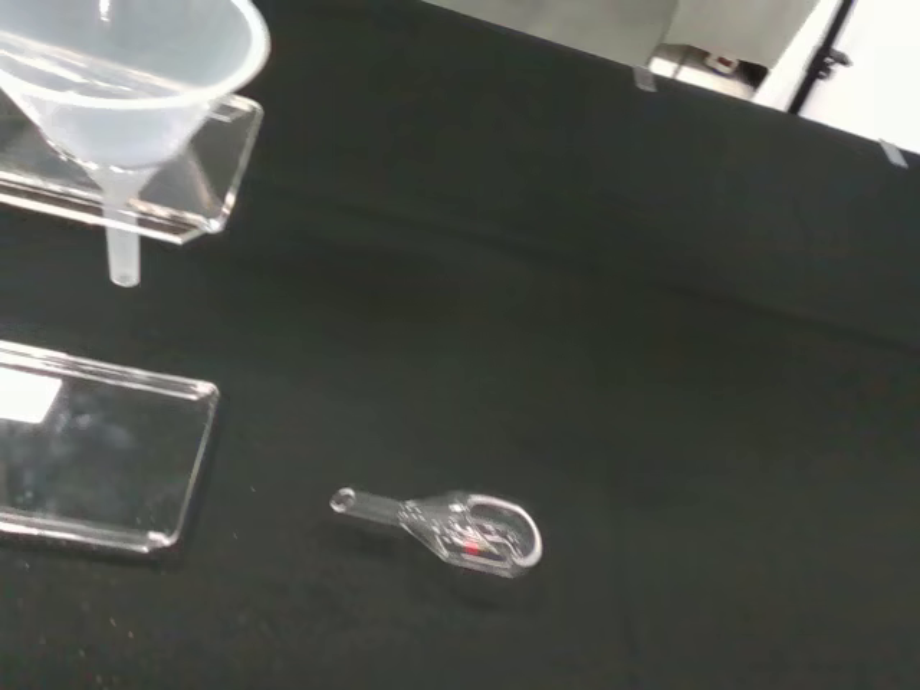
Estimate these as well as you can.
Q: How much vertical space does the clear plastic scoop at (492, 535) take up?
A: 2.2 cm
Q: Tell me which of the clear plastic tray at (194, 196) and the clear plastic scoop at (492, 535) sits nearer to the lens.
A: The clear plastic tray
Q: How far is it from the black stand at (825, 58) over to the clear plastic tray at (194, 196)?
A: 108.7 cm
